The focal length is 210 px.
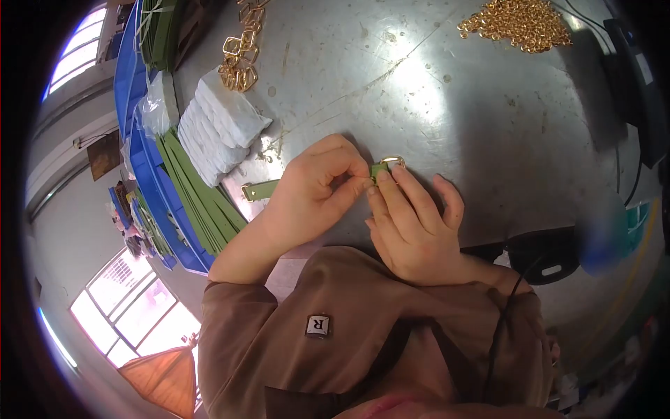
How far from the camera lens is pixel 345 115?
225mm

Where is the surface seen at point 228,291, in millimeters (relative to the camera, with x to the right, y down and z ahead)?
(-181, 120, 251)

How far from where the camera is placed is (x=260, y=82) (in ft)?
0.780

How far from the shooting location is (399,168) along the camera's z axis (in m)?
0.220

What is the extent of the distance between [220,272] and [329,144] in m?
0.240

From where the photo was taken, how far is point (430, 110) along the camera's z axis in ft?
0.619

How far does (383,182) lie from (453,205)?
0.078 m

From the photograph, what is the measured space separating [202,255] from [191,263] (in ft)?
1.072

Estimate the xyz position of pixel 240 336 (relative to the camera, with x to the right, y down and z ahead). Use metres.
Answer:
(-0.127, 0.144, 0.184)

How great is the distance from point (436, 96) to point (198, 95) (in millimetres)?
344

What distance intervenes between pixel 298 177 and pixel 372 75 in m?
0.129

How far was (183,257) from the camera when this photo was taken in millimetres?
641

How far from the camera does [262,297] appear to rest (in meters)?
0.257

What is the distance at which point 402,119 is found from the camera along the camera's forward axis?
20.4 cm

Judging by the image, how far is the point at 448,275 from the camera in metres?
0.225

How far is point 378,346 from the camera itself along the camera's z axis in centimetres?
16.4

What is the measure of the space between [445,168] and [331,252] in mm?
188

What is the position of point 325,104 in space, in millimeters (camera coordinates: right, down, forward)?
(-33, -119, 225)
